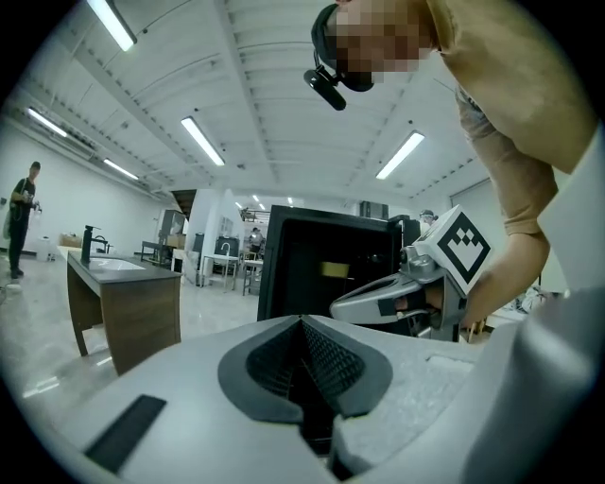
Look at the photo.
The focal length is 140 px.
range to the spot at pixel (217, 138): 2.135 metres
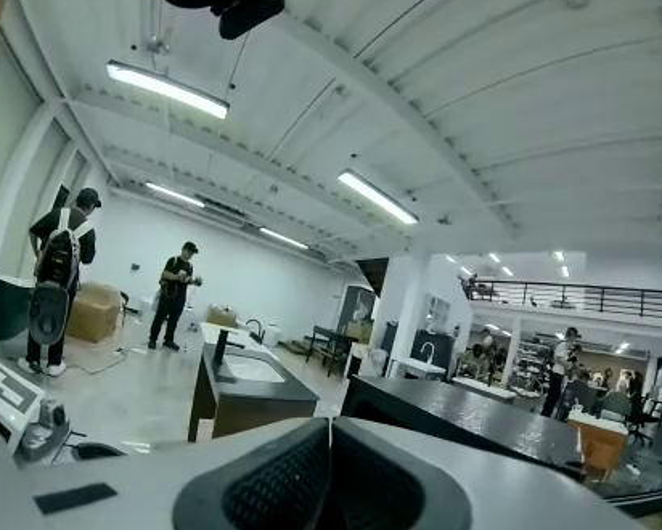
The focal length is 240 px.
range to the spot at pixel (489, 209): 2.508 metres
